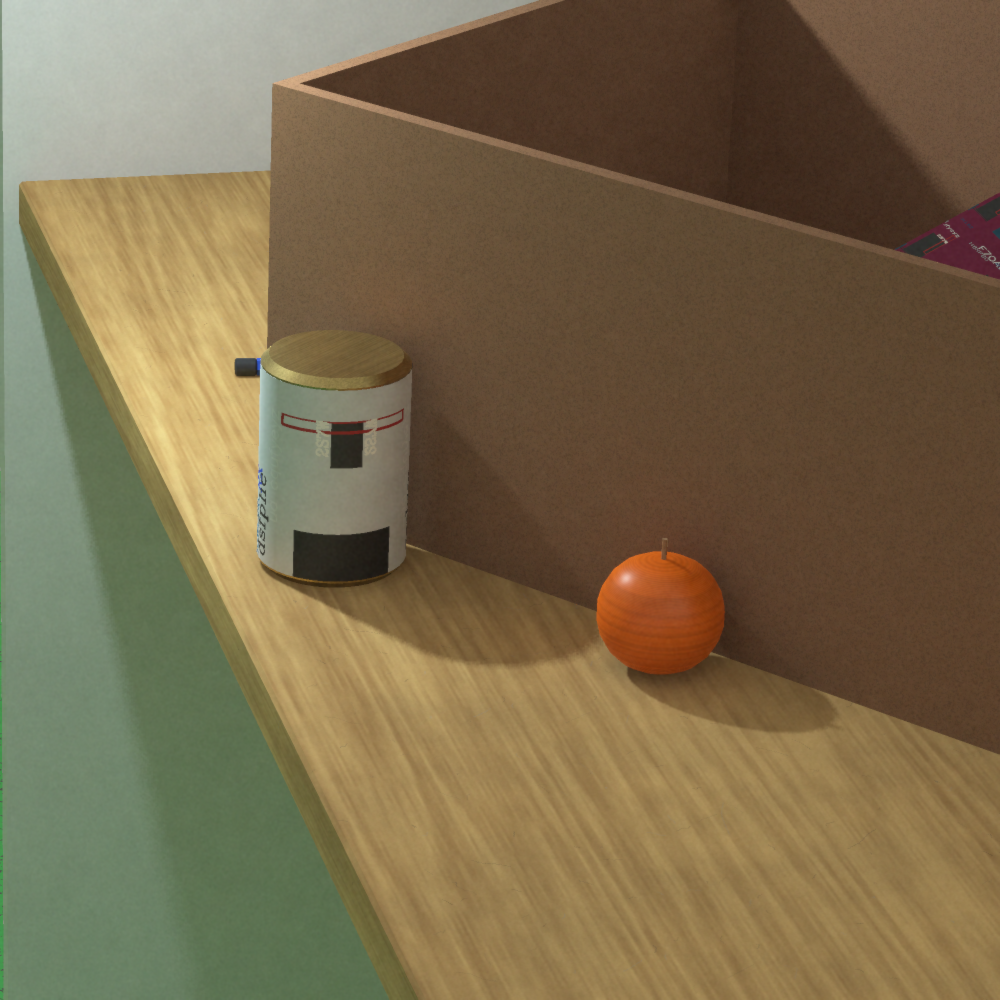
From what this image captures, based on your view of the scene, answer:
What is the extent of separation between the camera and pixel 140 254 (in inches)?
96.97

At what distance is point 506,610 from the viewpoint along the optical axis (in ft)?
6.58

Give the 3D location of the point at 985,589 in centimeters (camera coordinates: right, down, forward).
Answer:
(21.9, 4.0, 186.0)

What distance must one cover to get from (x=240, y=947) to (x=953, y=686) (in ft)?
3.43

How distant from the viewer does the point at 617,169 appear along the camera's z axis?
2.29 m

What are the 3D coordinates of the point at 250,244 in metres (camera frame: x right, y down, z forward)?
(-0.150, -0.154, 2.488)

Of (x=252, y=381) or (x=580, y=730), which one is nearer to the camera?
(x=580, y=730)

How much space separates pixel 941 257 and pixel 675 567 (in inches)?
12.23

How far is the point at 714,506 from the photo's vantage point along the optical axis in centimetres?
194.6

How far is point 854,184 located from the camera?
2.33m

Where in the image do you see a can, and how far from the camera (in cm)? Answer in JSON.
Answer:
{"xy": [333, 458], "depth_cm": 199.3}

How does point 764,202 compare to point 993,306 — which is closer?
point 993,306

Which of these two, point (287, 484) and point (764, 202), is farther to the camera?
point (764, 202)

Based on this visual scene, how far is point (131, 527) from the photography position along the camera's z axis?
2.69m

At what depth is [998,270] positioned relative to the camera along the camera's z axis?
2.16m

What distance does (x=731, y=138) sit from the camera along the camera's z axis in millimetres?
2371

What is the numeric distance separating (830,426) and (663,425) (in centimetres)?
9.6

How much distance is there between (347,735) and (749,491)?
22.4 cm
